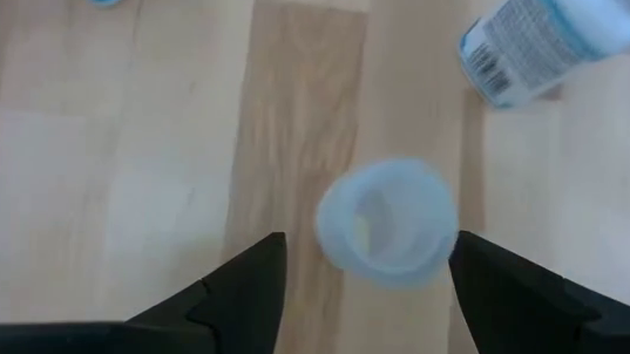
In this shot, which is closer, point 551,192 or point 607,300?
point 607,300

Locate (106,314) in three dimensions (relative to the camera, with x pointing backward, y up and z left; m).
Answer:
(-0.138, -0.049, 0.074)

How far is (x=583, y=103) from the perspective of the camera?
0.516 feet

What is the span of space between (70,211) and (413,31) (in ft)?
0.49

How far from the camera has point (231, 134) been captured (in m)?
0.15

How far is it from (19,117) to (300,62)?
0.347ft

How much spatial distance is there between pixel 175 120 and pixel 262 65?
0.129ft

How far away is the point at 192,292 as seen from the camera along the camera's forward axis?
0.07 m

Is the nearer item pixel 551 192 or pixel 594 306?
pixel 594 306

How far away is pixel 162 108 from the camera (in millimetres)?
147

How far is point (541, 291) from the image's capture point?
0.216ft

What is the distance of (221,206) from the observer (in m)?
0.14

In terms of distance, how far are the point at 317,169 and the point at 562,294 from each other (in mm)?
97

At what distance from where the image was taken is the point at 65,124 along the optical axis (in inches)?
5.68

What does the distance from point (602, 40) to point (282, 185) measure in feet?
0.36

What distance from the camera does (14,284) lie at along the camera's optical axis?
137mm

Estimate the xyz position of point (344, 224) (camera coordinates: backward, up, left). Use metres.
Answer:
(-0.140, -0.018, -0.011)

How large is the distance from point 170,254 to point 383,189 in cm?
8.2

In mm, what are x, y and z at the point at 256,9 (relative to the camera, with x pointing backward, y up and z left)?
(-153, 67, 23)

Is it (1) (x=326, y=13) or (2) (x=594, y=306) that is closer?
(2) (x=594, y=306)

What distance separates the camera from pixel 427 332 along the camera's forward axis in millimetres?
143
